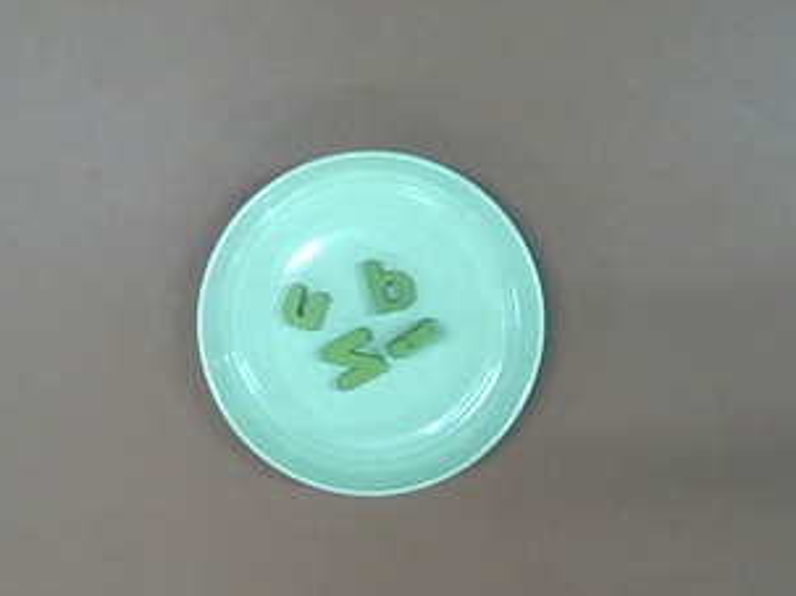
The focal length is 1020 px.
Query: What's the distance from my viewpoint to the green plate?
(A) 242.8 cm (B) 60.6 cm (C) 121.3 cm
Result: B
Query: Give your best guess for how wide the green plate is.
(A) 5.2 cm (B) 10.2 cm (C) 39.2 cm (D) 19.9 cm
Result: D
